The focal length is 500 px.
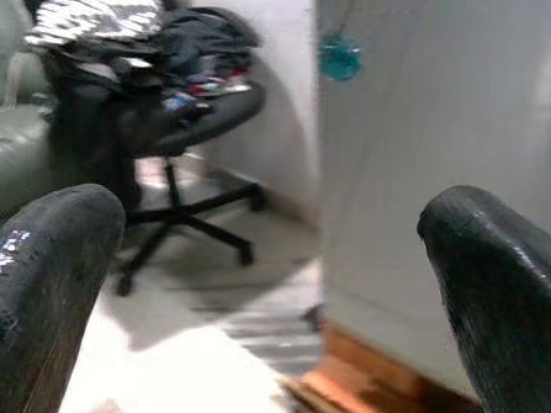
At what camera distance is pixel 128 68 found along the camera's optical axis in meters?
1.083

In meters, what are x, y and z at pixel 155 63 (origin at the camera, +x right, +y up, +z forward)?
(-0.290, 0.346, 1.170)

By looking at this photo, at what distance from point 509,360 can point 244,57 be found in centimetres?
128.4

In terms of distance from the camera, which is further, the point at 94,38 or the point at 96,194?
the point at 94,38

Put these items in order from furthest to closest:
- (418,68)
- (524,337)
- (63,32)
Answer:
(63,32)
(418,68)
(524,337)

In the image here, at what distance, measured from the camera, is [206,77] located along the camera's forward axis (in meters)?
1.256

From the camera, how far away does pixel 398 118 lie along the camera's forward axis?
647mm

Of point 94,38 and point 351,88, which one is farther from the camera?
point 94,38

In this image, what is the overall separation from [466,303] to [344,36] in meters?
0.609

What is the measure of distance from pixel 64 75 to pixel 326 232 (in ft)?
2.227

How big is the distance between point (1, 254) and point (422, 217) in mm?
78

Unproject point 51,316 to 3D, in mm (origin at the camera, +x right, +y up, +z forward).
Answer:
(-32, -16, 68)

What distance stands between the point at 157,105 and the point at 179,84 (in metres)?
0.115

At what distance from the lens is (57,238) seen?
0.239ft

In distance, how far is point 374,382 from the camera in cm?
98.3

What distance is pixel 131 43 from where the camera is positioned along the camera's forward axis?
116.8 cm

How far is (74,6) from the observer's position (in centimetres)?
114.5

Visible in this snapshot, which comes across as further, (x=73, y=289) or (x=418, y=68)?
(x=418, y=68)

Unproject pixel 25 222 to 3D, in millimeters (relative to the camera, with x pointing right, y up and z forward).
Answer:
(-38, -3, 72)

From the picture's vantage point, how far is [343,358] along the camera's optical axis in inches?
40.52

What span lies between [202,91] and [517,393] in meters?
1.226

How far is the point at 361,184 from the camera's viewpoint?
73.4 centimetres

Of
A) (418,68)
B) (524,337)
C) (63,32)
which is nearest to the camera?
(524,337)
